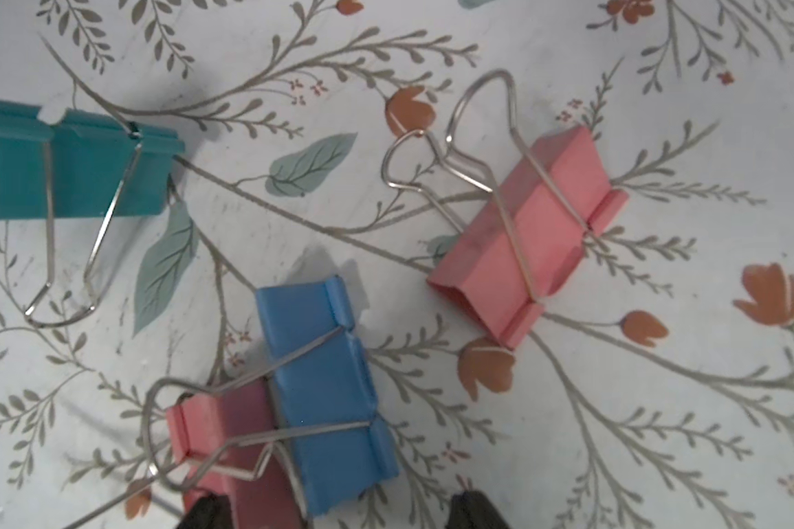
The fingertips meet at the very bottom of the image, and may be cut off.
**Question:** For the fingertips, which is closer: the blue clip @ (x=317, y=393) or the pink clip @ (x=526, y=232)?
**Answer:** The blue clip.

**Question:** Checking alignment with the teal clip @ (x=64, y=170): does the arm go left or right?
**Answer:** Left.

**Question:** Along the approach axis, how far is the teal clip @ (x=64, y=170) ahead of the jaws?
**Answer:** Approximately 5.1cm.

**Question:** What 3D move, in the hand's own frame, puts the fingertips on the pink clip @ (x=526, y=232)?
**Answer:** 4.9cm right / 3.9cm up / 4.5cm forward.

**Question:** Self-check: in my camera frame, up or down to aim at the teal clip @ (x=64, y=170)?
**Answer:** Up.

